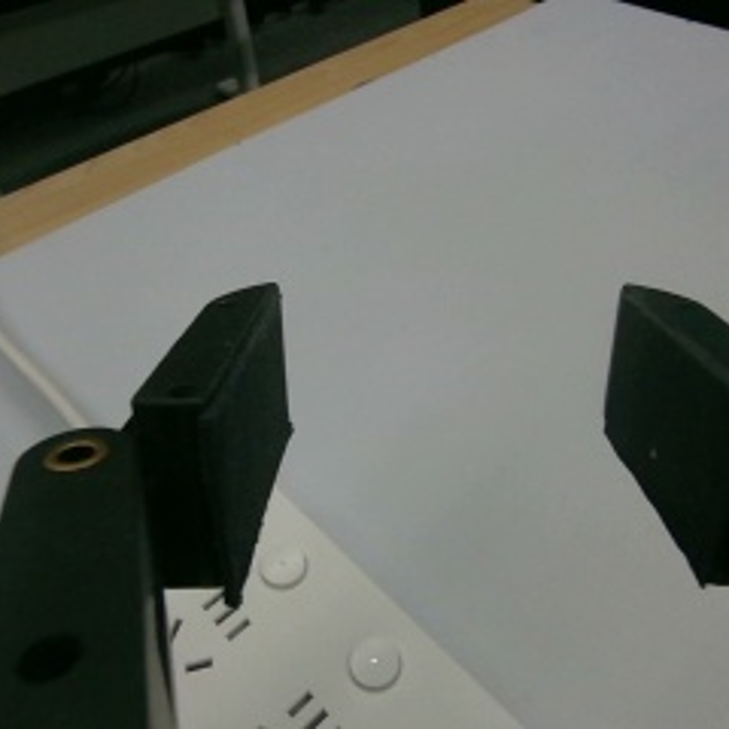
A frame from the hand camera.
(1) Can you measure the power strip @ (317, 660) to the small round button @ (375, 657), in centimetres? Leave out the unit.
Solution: 1.7
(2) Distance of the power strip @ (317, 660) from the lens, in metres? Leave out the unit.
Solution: 0.190
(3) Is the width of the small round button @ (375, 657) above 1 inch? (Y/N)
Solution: N
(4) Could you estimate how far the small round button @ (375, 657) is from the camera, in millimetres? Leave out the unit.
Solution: 189
